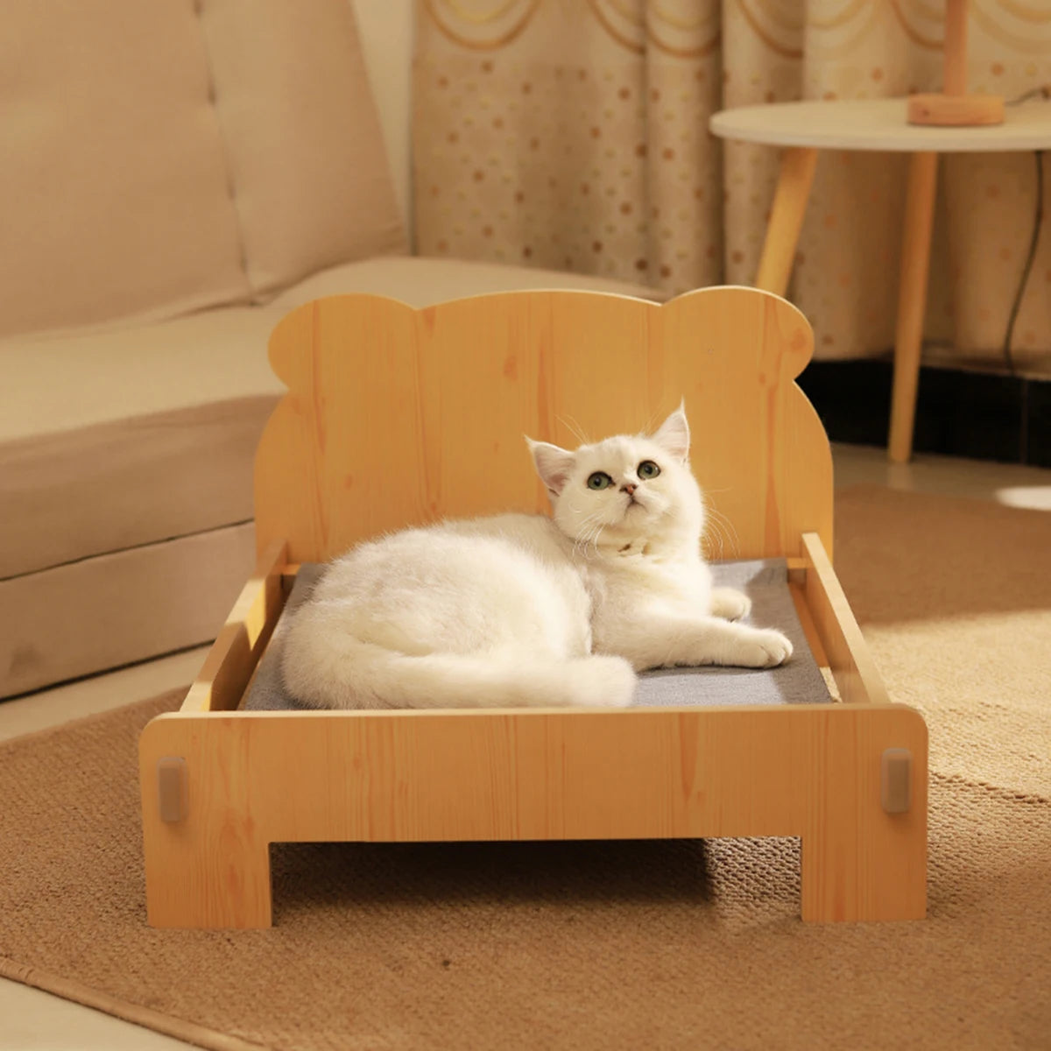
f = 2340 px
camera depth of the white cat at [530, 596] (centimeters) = 165.5
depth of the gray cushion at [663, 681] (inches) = 65.5
